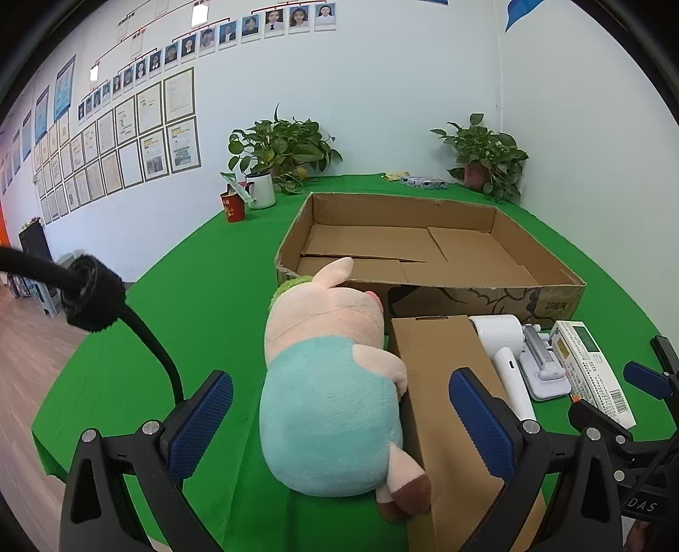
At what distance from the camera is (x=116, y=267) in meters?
1.646

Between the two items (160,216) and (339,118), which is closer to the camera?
(339,118)

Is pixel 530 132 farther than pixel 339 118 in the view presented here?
No

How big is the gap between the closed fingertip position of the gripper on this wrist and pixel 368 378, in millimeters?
29

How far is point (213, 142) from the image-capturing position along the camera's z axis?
113.2 cm

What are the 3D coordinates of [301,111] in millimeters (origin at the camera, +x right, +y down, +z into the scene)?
(-193, -902, 1040)

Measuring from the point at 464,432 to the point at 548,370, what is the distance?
16.3cm

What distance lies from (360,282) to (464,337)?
11.5 centimetres

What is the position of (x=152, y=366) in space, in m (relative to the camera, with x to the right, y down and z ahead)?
(-0.238, 0.090, 0.259)

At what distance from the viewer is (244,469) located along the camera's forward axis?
6.74 inches

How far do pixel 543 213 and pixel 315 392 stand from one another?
3.575 ft

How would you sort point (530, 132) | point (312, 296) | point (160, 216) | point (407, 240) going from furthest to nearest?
point (160, 216)
point (530, 132)
point (407, 240)
point (312, 296)

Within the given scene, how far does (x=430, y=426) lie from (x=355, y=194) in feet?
1.636

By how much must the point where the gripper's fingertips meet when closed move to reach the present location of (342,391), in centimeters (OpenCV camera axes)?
(0.1, 1.9, 0.9)

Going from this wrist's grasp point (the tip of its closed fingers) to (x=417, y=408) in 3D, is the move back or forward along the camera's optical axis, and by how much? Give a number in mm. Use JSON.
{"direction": "forward", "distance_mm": 32}

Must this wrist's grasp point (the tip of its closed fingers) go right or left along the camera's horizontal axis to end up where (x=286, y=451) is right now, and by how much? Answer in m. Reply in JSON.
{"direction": "left", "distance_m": 0.031}

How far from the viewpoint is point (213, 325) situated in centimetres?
32.4

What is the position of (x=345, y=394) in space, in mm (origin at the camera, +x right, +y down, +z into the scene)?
(3, 55, 139)

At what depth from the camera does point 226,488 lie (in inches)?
6.11

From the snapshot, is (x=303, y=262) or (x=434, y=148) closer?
(x=303, y=262)

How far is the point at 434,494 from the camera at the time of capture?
0.111 m

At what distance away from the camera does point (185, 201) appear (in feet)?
4.383

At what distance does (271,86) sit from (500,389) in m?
1.440

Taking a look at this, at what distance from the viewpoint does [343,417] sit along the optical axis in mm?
131

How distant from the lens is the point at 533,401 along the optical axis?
206mm

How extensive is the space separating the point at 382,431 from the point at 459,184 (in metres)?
1.352

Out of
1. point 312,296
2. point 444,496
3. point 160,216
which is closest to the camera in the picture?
point 444,496
